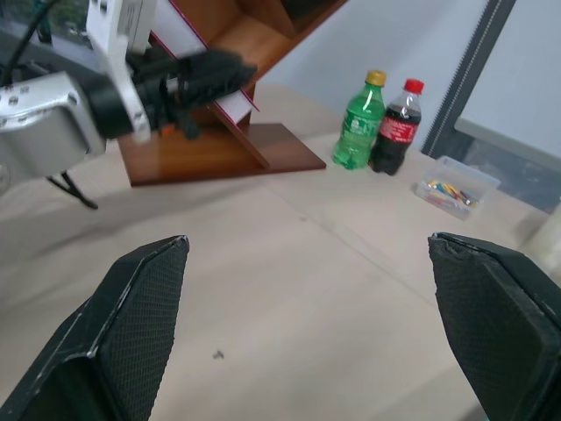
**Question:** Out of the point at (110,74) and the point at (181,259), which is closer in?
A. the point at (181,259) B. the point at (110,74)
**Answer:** A

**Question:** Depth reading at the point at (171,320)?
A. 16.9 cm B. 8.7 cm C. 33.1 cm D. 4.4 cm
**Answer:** B

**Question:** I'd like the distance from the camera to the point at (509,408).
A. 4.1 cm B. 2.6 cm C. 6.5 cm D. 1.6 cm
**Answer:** C

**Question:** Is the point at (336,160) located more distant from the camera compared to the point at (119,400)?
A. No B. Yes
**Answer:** B

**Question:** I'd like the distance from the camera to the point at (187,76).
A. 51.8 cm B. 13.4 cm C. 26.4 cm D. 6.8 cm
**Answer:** C

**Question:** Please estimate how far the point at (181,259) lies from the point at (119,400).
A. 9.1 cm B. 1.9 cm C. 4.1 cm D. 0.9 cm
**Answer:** C

